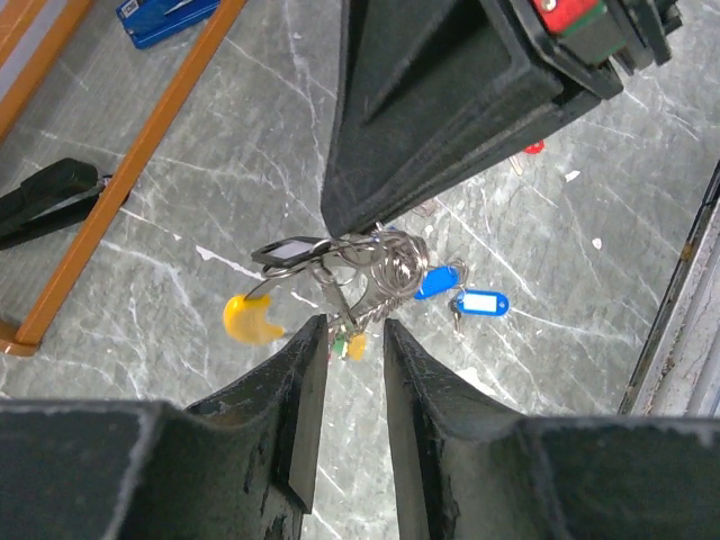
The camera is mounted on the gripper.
need distance the point at x=187, y=105 to the point at x=578, y=340
Answer in mm.
about 473 mm

Do you think the point at x=650, y=32 or the point at x=135, y=293 is closer to the camera?
the point at x=650, y=32

Estimate the distance between the camera and the point at x=578, y=340. Answer in mm.
about 405 mm

I want the one farther from the camera, the point at x=187, y=105 or the point at x=389, y=218.
the point at x=187, y=105

Camera distance of the point at x=356, y=90, in mm?
about 122 mm

